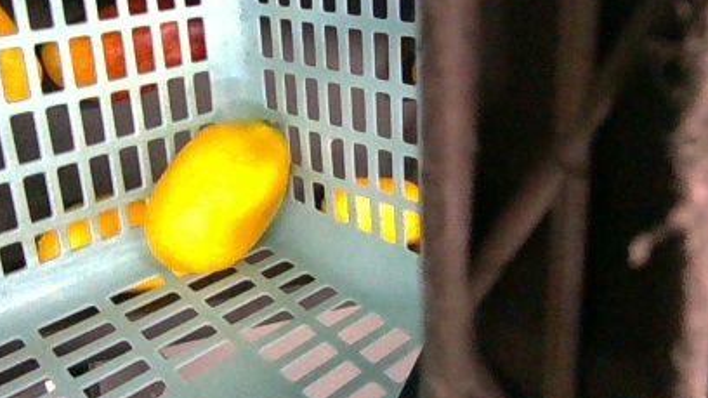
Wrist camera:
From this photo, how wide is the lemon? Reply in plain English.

Around 0.055 m across.

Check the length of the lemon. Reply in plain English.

0.081 m or so.

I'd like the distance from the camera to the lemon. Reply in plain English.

0.318 m from the camera.

